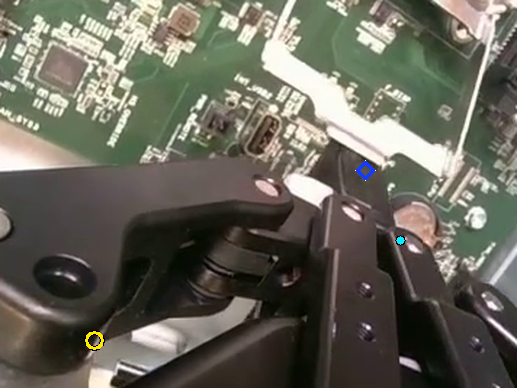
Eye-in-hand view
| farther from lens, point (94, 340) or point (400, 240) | point (400, 240) |
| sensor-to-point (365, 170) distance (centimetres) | 15.0 |
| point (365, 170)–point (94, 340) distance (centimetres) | 9.6 |
